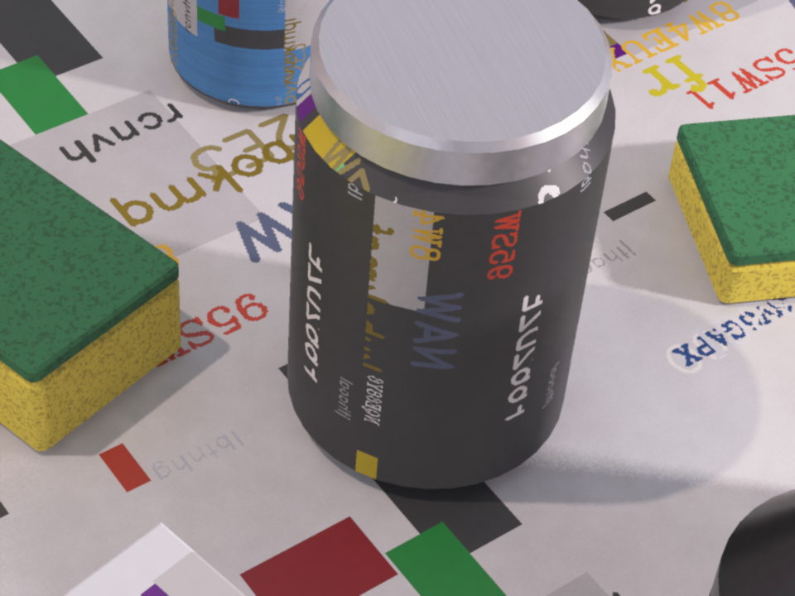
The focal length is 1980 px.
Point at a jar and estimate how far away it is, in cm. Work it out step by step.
Position in the image: (443, 229)
Opposite edges: (292, 238), (592, 247)
Apparent size = sqrt((592 - 292)^2 + (247 - 238)^2) = 300 px
Physical size ≈ 8.3 cm
Distance = focal length * physical size / apparent size = 1980 * 8.3 / 300 = 54.8 cm
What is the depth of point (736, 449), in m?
0.607
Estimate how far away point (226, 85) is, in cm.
68.9
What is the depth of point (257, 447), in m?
0.596
